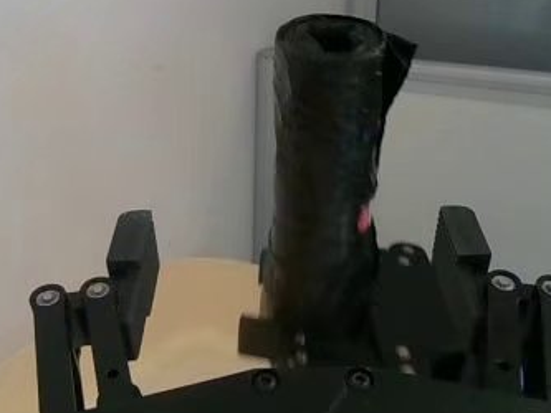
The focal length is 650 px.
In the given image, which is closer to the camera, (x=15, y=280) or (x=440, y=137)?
(x=15, y=280)

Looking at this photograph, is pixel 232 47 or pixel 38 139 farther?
pixel 232 47

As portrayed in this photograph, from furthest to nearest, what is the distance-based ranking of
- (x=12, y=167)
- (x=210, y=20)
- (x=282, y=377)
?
(x=210, y=20), (x=12, y=167), (x=282, y=377)

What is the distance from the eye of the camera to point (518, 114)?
67.0 cm

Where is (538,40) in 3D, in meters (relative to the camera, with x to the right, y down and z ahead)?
(0.395, -0.250, 0.963)

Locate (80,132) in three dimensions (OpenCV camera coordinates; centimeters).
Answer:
(-15.9, -6.0, 52.8)

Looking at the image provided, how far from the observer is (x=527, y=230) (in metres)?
0.71

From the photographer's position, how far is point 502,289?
6.00 inches

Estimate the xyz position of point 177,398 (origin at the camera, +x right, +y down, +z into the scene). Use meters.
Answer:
(-0.018, 0.035, 0.120)

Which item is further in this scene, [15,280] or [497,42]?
[497,42]

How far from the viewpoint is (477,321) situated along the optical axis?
14.9 centimetres

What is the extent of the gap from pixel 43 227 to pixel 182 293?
0.14 metres

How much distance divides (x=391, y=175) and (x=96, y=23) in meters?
0.38

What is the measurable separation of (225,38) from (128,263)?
56.3 centimetres

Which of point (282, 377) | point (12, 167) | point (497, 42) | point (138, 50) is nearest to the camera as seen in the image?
point (282, 377)

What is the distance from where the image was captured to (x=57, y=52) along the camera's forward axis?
1.583 feet

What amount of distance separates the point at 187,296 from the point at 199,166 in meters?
0.16

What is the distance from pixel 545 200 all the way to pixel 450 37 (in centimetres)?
41.1

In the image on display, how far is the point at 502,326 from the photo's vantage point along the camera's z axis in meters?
0.15

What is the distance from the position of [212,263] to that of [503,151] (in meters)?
0.33

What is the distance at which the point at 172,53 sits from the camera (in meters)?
0.61

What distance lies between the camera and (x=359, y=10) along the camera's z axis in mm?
1010

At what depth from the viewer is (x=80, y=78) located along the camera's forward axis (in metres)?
0.51
